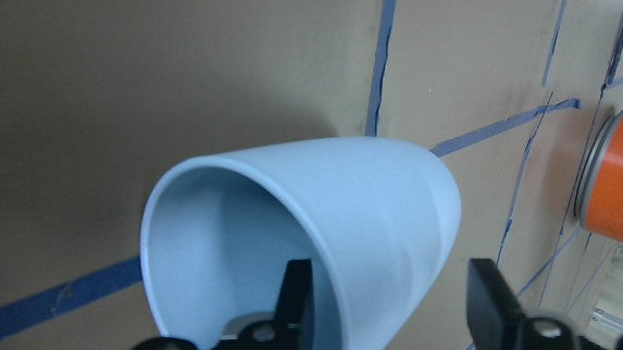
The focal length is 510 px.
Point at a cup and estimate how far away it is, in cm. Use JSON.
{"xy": [363, 205], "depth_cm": 14.0}
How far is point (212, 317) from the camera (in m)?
0.180
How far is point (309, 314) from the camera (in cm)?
12.7
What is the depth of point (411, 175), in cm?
16.9
